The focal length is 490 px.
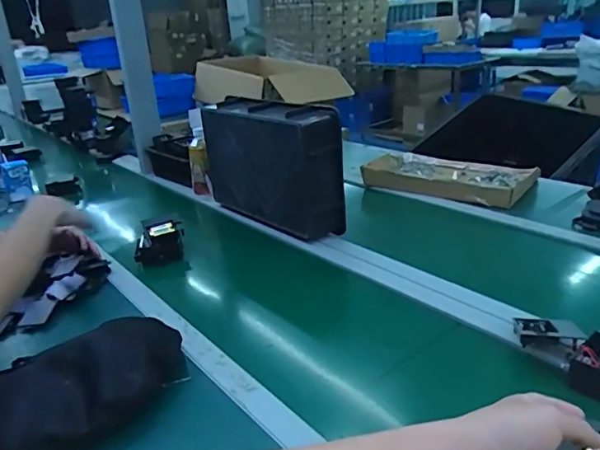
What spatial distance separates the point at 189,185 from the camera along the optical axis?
1459 mm

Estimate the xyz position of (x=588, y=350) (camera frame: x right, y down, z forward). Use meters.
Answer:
(0.360, 0.157, 0.613)

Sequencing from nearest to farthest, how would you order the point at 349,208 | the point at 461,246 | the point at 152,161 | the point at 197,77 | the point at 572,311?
the point at 572,311, the point at 461,246, the point at 349,208, the point at 152,161, the point at 197,77

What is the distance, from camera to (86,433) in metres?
0.56

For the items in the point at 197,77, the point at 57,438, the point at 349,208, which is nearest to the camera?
the point at 57,438

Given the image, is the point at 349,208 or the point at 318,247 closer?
the point at 318,247

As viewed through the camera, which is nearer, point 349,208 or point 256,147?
point 256,147

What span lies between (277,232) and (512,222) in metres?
0.53

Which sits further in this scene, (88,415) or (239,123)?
(239,123)

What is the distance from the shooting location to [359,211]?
4.580ft

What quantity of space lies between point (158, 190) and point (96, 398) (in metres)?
1.15

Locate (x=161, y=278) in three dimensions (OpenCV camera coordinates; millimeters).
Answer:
(-298, 115, 1057)

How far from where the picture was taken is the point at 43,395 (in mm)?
557

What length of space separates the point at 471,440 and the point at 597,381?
0.33 m

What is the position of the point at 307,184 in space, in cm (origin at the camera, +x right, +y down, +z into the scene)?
(1.4, -8.4, 101.2)

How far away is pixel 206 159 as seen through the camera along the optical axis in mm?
1344

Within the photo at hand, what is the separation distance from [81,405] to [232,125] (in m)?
0.73

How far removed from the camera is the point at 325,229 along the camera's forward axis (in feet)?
3.40

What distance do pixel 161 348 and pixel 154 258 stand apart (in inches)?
15.00

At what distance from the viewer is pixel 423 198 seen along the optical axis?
4.250 ft

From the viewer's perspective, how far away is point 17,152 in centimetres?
220.7

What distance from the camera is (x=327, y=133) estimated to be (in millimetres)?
972

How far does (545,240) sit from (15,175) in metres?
1.56
